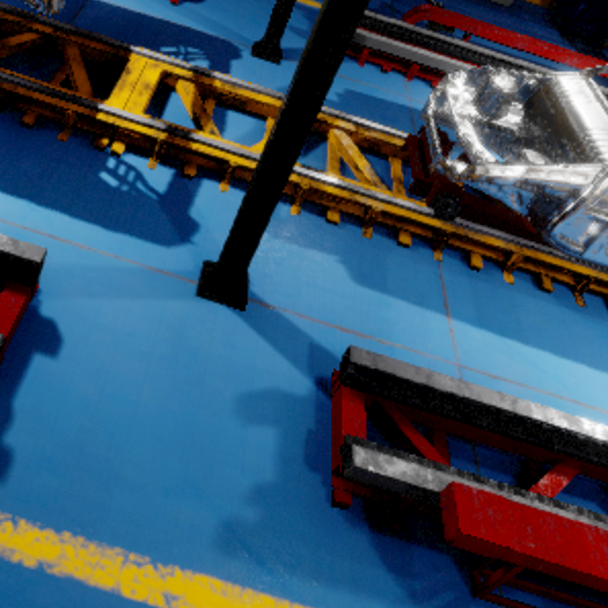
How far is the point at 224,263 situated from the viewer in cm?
450

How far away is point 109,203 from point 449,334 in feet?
9.16

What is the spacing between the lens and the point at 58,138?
515 cm

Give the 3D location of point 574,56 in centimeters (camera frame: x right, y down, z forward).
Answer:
(351, -334, 902)

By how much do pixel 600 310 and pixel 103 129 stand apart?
181 inches

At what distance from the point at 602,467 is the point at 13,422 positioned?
3.64m

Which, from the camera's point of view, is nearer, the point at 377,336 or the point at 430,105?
the point at 377,336

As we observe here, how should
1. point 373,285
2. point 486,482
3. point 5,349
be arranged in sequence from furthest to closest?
point 373,285
point 486,482
point 5,349

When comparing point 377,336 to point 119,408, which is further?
point 377,336

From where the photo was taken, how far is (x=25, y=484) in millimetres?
3383

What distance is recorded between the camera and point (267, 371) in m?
4.47

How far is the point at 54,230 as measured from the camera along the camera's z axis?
4504 millimetres

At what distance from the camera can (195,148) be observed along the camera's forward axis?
17.7ft

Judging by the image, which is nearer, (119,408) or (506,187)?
(119,408)

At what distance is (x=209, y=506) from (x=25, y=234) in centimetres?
221

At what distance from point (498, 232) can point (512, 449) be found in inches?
83.2

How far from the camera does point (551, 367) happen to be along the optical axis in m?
5.58

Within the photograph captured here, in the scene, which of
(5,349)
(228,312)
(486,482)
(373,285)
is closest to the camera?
(5,349)

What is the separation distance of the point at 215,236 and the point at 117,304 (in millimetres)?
1103

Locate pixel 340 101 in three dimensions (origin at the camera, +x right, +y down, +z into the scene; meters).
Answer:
(0.40, -2.31, 7.31)

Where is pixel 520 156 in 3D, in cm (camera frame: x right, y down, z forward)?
(166, -120, 543)

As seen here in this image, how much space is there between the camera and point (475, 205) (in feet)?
19.8

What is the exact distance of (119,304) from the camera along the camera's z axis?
4.33 m
